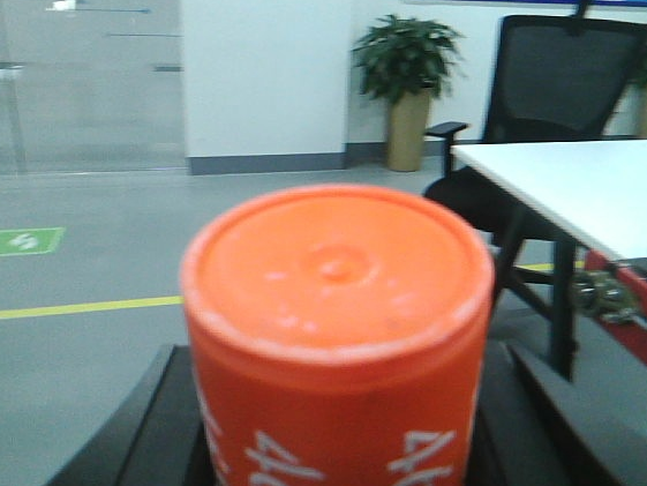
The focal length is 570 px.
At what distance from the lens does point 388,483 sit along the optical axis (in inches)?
3.13

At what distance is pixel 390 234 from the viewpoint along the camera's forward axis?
0.089m

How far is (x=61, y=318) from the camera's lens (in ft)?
6.869

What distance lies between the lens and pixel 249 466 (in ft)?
0.268

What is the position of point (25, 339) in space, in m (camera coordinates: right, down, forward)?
(-0.995, 0.324, 1.961)

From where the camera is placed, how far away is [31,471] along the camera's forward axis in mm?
1464

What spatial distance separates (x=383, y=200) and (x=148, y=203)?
3188 mm

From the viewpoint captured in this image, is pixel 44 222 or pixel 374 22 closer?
pixel 44 222

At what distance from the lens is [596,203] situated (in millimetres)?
1083

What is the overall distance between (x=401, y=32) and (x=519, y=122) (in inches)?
58.28

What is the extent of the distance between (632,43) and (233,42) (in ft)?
6.924

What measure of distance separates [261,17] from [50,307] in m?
2.032

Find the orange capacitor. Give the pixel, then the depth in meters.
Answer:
[338, 278], 0.082 meters

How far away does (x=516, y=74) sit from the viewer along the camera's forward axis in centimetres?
226.3

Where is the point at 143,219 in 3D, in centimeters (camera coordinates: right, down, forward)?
(-91.4, -11.9, 292.9)

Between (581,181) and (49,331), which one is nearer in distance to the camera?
(581,181)

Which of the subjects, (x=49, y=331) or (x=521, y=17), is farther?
(x=521, y=17)

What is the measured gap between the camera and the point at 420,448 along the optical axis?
0.078m
